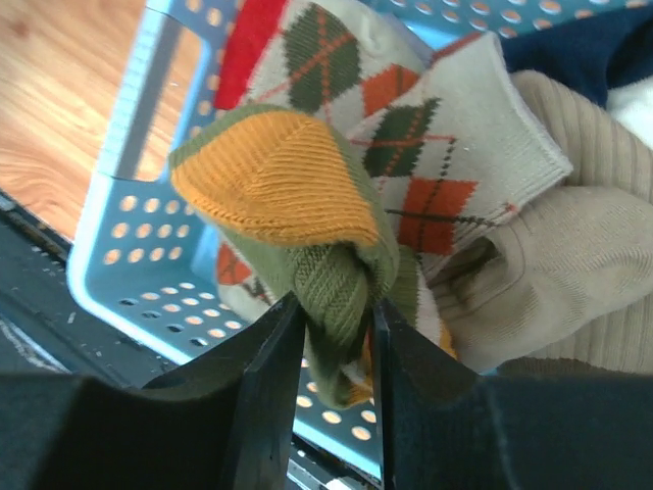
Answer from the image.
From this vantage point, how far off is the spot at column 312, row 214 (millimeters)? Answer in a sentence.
Relative to the camera, the spot at column 312, row 214 sits at a depth of 106 millimeters.
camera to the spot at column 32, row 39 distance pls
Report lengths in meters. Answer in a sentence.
The distance from the camera to the spot at column 32, row 39 is 0.337 meters.
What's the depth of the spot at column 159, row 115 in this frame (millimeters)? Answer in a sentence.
In camera coordinates, the spot at column 159, row 115 has a depth of 304 millimeters.
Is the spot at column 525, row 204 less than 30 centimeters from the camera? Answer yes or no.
Yes.
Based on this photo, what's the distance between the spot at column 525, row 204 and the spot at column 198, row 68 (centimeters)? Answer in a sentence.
The segment joining the spot at column 525, row 204 and the spot at column 198, row 68 has a length of 18.3 centimeters.
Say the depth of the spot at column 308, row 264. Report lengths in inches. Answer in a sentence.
From the viewpoint of this photo, the spot at column 308, row 264 is 4.6 inches away.
